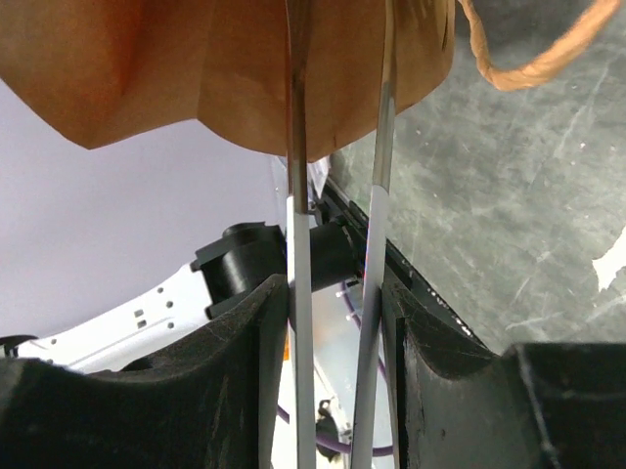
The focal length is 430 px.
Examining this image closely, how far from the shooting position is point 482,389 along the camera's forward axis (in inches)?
1.69

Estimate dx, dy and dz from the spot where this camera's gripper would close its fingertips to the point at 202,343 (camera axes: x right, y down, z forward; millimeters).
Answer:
(-31, 4, -61)

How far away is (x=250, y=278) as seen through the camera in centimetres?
37.7

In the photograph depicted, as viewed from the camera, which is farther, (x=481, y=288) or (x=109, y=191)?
(x=109, y=191)

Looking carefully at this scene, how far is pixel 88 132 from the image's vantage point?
0.673 feet

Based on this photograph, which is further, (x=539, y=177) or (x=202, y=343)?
(x=539, y=177)

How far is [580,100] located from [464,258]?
5.25 inches

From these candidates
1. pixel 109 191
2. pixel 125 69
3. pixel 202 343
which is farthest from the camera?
pixel 109 191

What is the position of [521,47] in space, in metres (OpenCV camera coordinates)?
(0.094, -0.085, 0.182)

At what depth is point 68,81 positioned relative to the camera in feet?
0.632

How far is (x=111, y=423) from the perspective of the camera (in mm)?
48

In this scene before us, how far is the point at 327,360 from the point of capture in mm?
737

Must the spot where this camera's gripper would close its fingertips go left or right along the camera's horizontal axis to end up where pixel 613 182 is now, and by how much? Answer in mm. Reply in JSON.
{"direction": "right", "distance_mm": 113}

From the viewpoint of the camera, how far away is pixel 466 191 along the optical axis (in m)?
0.252

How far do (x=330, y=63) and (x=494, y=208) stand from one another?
124 millimetres

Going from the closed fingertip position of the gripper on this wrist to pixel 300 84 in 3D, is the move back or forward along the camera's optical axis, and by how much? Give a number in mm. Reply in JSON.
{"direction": "forward", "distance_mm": 22}

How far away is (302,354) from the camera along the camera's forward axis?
0.135 metres

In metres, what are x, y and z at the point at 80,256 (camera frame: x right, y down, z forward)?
(-0.333, 0.032, 0.645)

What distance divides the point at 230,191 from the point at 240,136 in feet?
1.627

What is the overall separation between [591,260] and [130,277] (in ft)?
2.188

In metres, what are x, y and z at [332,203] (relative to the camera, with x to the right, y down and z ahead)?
(0.022, -0.034, 0.467)

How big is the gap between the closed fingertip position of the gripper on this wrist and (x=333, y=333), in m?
0.513

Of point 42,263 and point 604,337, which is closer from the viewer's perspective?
point 604,337

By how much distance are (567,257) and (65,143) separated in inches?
22.82

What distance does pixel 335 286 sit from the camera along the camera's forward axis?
55.2 centimetres

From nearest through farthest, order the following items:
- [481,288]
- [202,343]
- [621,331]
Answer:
[202,343], [621,331], [481,288]

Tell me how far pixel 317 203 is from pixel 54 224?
373mm
